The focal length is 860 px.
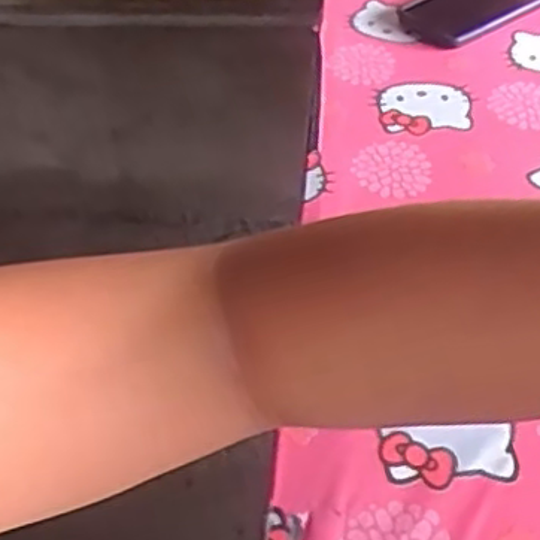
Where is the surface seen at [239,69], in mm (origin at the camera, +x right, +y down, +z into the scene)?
(-59, -384, 1622)

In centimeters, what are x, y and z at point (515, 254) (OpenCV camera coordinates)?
(6.6, -0.4, 23.4)

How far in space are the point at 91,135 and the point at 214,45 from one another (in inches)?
12.77

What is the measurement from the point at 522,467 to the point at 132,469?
283 millimetres

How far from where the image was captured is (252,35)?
1584mm

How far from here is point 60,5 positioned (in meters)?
1.569

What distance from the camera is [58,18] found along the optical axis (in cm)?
158.1

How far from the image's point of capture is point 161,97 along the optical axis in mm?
1681

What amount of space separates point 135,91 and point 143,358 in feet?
4.861

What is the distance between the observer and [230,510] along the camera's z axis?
1.288 metres

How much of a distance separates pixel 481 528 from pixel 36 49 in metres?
1.409

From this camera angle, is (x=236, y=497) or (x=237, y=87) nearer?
(x=236, y=497)

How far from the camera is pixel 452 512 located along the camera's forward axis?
47.3cm

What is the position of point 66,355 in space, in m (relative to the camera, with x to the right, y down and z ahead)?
(-0.060, 0.025, 0.255)

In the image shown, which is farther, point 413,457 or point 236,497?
point 236,497

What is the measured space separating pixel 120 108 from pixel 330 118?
41.31 inches

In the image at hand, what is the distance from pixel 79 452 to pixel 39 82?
1.529 meters

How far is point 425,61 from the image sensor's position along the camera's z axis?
77.4 centimetres

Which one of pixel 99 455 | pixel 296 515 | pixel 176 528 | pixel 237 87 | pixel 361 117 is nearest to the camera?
pixel 99 455

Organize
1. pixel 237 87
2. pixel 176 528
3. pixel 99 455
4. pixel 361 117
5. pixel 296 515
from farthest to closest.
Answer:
pixel 237 87
pixel 176 528
pixel 361 117
pixel 296 515
pixel 99 455

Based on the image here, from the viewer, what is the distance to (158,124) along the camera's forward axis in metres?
1.713

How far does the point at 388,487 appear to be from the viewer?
0.481 m
